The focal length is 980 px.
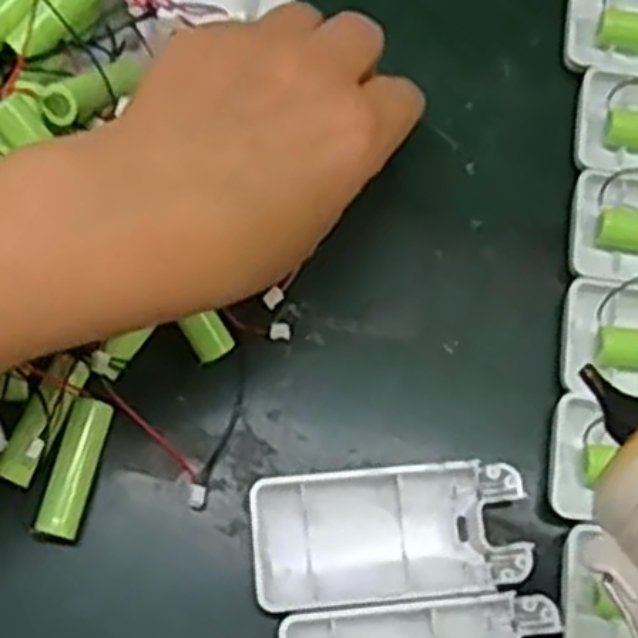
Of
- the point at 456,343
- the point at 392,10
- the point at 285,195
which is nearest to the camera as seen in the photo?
the point at 285,195

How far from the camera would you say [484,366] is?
369mm

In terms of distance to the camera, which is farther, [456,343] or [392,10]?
[392,10]

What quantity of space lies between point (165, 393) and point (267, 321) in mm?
46

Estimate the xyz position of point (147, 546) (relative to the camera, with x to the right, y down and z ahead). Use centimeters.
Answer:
(-6.1, 8.1, 34.7)

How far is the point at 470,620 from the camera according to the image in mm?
337

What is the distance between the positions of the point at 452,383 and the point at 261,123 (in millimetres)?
128

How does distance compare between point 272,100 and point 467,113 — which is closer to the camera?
point 272,100

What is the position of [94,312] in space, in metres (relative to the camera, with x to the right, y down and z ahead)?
(-0.063, -0.002, 0.278)

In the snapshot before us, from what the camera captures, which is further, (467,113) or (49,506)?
(467,113)

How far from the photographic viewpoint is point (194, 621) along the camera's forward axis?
13.35 inches

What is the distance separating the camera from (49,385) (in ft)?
1.148

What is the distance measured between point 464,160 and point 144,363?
15.1 cm

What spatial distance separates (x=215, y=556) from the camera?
34.6 cm

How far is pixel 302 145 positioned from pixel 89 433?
0.131 m

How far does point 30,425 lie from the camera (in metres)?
0.345

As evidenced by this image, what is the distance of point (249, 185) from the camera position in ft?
0.955

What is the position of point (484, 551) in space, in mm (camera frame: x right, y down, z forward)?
(59, 82, 343)

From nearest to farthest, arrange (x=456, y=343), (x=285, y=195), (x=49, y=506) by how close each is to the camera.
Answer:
(x=285, y=195) → (x=49, y=506) → (x=456, y=343)

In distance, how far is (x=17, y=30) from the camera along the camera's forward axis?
0.364 meters

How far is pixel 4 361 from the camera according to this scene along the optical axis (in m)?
0.279

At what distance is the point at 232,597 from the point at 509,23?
0.259m

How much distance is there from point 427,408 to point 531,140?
12.0 centimetres
